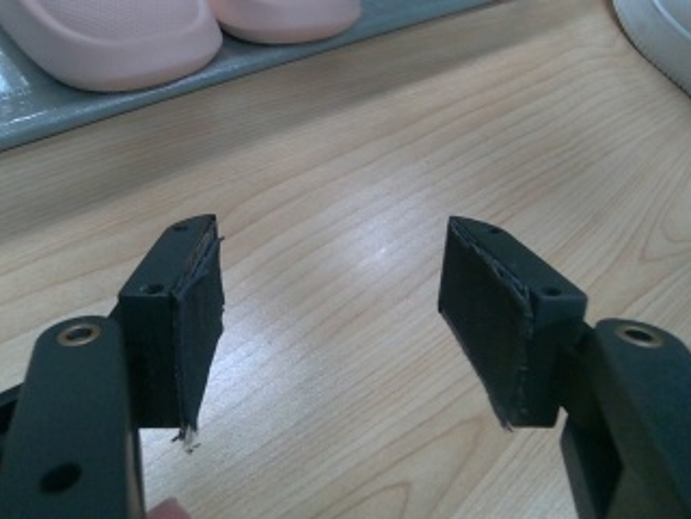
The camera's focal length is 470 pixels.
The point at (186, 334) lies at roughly 80 millimeters from the camera.
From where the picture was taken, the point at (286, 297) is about 186 millimeters away.
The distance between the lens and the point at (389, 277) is 206 millimeters.
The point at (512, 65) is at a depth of 326 millimeters.
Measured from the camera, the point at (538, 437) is 186 millimeters away.
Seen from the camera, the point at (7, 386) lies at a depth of 140 millimeters.
